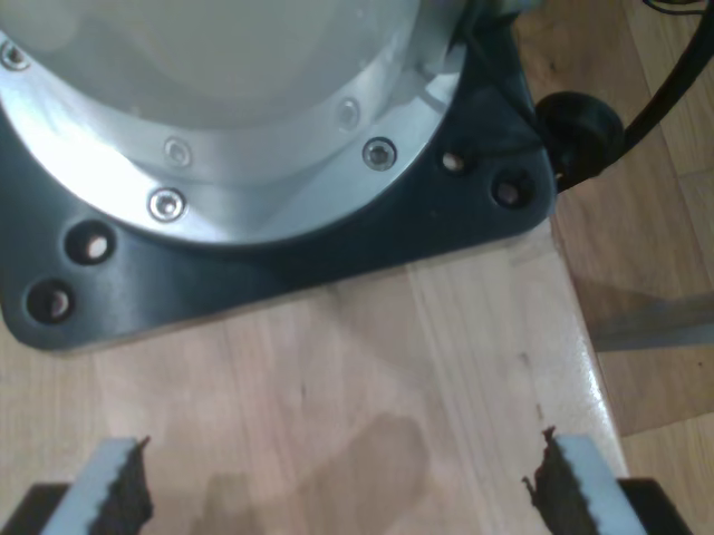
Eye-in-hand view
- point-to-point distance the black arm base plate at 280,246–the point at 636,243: 91.1 centimeters.
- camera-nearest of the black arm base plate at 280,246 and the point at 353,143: The point at 353,143.
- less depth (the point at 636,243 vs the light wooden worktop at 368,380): The light wooden worktop at 368,380.
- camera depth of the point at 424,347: 18.2 centimeters.
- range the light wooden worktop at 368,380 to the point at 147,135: 9.5 centimeters.
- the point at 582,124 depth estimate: 17.8 centimeters.
